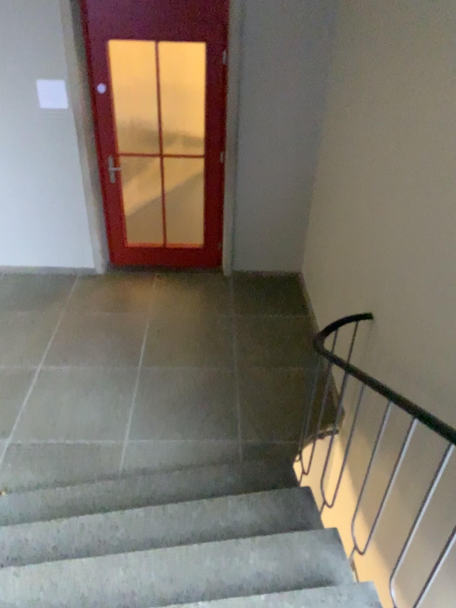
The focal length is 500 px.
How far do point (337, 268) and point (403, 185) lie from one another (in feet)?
4.03

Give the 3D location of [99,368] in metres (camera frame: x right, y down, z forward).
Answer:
(-0.95, 0.53, 3.71)

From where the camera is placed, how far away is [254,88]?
153 inches

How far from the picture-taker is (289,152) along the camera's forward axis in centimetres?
418

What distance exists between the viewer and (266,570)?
206cm

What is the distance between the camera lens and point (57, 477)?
9.31 ft

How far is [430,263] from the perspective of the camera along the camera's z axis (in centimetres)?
205

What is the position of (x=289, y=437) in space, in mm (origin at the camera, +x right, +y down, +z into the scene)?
(403, 896, 3191)

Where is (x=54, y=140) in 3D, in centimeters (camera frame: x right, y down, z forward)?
(-141, -128, 405)

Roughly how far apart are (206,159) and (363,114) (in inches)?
68.4

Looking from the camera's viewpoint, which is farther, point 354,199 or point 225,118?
point 225,118

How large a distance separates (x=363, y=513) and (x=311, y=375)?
0.81m

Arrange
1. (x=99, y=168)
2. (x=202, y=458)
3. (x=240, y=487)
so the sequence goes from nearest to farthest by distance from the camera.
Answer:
(x=240, y=487), (x=202, y=458), (x=99, y=168)

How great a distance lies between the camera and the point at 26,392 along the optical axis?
347 centimetres

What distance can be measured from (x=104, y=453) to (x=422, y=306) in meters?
2.07

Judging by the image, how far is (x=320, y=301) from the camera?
4008mm

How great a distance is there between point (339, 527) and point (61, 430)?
6.03 feet

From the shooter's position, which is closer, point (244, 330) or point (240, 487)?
point (240, 487)

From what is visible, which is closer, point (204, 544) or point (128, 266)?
point (204, 544)

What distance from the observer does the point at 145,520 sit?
2.40 meters

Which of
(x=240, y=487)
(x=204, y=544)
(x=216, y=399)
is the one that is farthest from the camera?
(x=216, y=399)

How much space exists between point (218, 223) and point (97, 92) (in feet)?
4.93

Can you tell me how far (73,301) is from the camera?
174 inches
